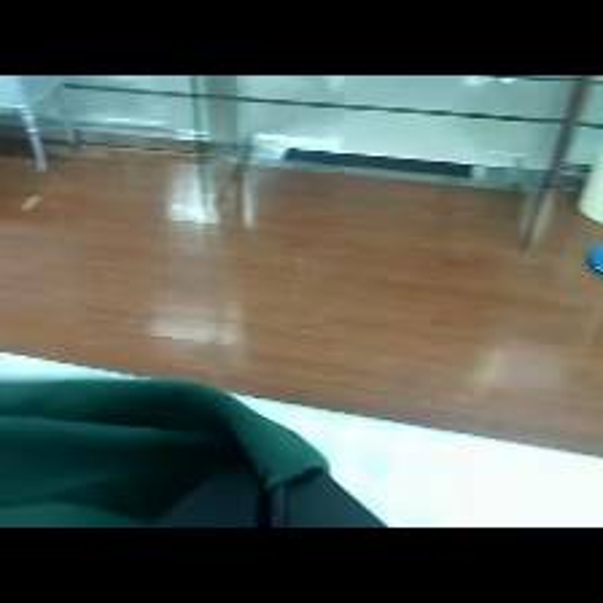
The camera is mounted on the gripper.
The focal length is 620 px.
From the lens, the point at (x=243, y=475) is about 16 cm away.
